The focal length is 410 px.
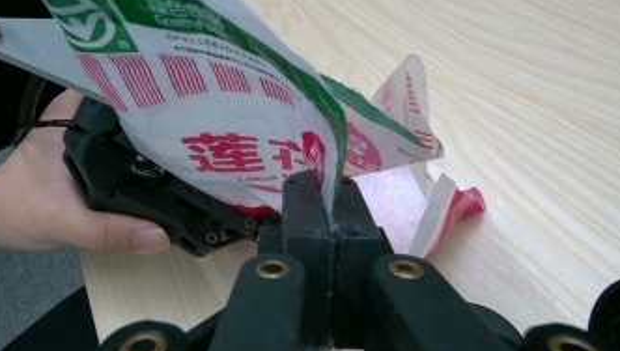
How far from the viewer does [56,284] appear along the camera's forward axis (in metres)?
0.987

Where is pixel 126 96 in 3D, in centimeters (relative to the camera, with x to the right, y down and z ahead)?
(-5.7, -2.5, 12.2)

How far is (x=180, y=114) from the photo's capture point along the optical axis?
12.8 cm

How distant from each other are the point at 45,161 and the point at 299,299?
18.5 cm

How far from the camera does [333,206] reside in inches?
3.64

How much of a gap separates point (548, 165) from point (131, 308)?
0.879 feet

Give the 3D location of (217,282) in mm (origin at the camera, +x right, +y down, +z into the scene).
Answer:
(-56, 65, 243)

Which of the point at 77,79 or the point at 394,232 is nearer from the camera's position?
the point at 77,79

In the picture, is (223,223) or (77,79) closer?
(77,79)

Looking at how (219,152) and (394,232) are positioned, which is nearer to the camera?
(219,152)

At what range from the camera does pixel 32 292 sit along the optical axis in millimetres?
986

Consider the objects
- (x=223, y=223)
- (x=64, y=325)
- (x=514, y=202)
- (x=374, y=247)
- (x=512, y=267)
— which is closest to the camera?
(x=374, y=247)

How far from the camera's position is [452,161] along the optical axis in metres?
0.266

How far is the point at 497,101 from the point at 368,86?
0.298ft

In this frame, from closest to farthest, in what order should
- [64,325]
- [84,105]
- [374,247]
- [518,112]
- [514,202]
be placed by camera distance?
[374,247], [84,105], [514,202], [518,112], [64,325]

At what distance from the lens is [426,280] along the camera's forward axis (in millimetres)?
70

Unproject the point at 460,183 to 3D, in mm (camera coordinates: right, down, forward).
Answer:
(92, 5, 256)

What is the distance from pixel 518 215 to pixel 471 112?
8.3cm

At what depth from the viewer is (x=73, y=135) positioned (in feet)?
0.562

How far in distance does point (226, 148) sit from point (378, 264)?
0.080m

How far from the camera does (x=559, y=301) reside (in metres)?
0.208

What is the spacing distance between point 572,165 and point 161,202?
0.235m

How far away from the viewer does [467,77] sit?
1.008 feet
